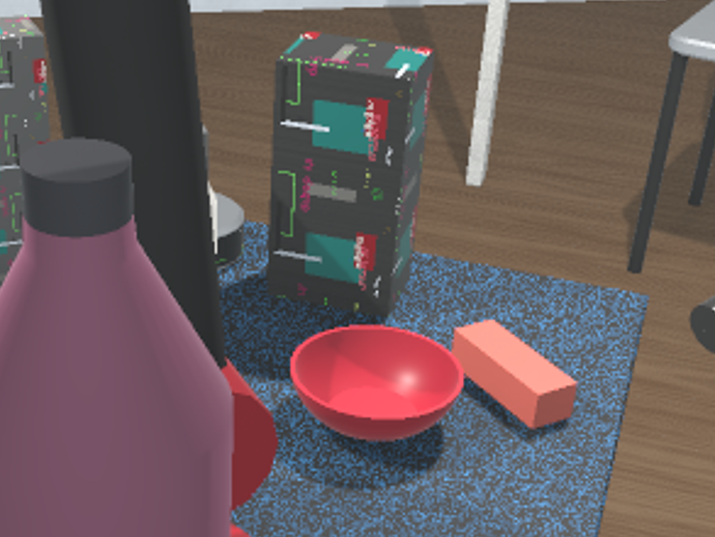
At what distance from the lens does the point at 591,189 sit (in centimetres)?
285.3

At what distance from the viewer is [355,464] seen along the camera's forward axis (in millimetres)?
748

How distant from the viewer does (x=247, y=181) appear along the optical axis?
2772 mm

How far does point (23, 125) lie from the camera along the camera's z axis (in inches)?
33.41

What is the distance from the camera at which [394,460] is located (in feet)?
2.478

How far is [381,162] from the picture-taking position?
0.855m

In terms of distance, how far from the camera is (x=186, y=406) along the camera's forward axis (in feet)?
1.171

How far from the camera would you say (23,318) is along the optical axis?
0.343 m

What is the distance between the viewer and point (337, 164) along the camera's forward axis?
2.836 ft
